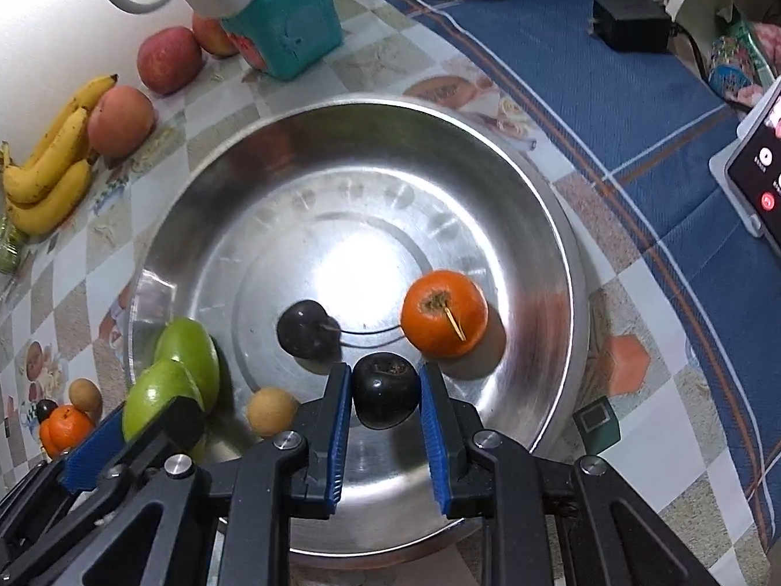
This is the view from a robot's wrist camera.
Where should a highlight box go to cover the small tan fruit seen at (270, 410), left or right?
left
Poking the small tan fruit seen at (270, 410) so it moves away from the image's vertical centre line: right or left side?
right
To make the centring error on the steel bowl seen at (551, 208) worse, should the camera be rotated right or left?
left
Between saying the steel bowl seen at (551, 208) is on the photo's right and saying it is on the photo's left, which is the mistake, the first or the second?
the second
